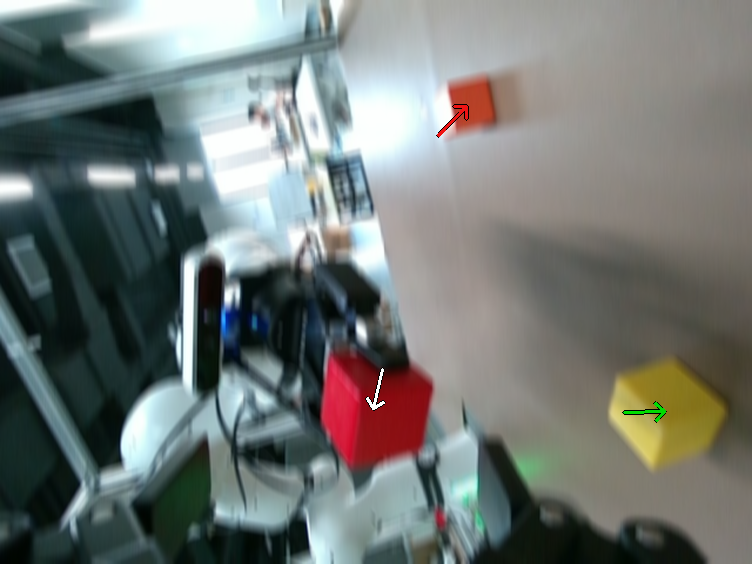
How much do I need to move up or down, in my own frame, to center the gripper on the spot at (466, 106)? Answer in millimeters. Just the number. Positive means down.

-216

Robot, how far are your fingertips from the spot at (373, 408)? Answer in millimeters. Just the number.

55

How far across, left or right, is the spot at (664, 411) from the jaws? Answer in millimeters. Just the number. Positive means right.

+205

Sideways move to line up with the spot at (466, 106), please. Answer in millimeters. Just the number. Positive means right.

+112

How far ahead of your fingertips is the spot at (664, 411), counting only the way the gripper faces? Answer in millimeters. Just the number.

135

